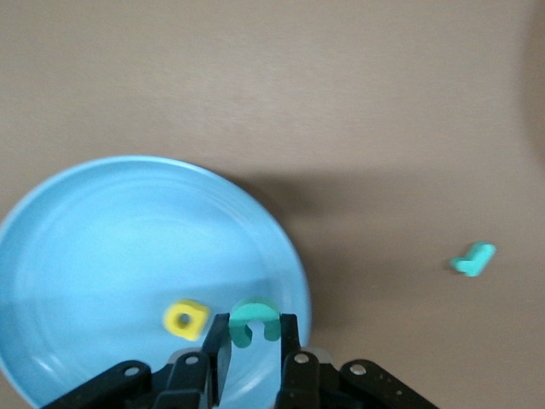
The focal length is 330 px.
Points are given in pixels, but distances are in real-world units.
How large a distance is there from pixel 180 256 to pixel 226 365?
0.270ft

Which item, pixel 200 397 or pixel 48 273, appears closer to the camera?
pixel 200 397

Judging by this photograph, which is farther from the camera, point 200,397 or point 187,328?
point 187,328

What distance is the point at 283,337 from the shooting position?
0.136m

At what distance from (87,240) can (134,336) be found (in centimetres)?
7.2

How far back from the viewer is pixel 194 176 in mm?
192

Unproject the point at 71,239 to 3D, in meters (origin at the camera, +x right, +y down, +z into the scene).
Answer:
(-0.130, 0.020, 0.209)

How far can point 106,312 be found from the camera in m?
0.219

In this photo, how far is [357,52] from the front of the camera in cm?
20.1

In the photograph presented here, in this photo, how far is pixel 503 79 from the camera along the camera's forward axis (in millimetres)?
206

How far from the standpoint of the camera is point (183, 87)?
20.1 cm

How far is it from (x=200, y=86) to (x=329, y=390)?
6.92 inches

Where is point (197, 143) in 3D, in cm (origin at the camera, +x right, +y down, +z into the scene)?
(-4.9, -4.1, 20.7)

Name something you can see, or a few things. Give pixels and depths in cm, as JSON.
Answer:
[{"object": "blue plate", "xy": [94, 256], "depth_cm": 21.3}]

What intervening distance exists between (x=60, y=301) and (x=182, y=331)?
0.082 m

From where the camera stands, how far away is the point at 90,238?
211 millimetres

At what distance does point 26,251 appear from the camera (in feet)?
0.663

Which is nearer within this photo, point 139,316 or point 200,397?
point 200,397
